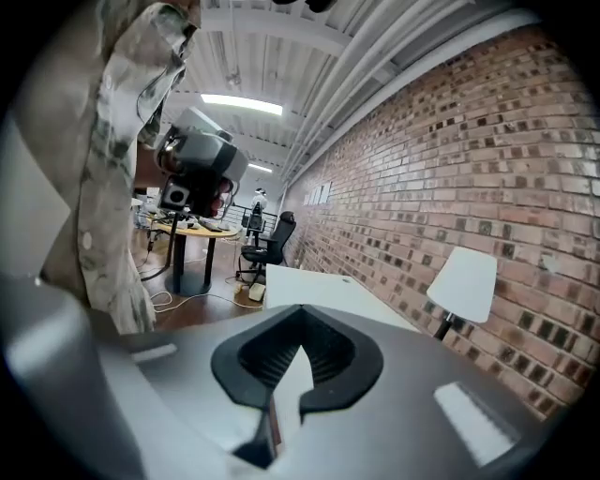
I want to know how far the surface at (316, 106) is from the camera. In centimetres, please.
136.0 centimetres
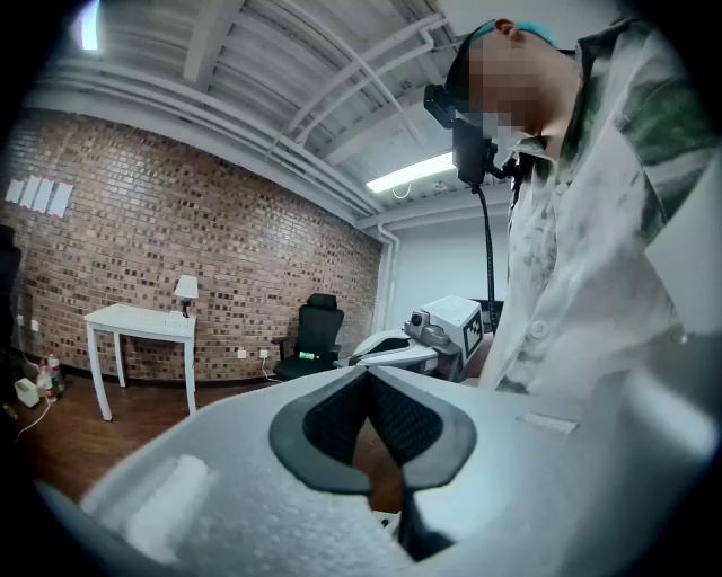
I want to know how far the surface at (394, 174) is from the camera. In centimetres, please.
139.1 centimetres
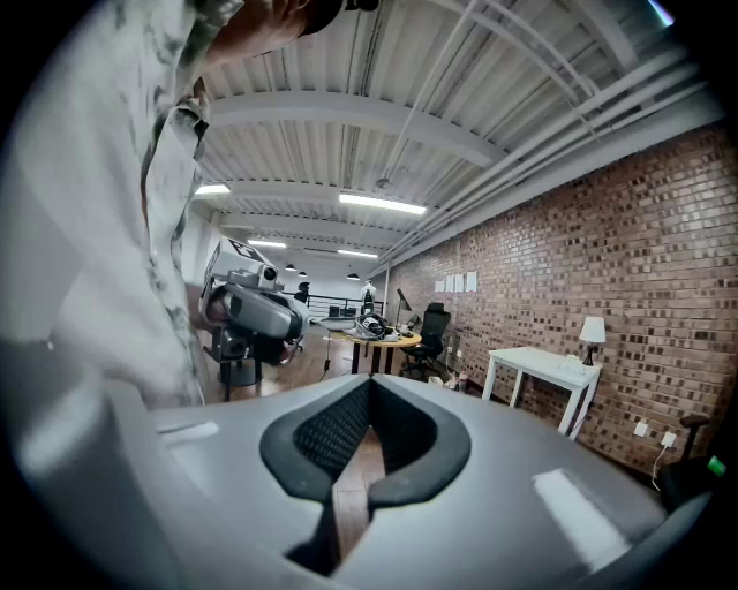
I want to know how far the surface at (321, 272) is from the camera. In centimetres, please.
474.1 centimetres
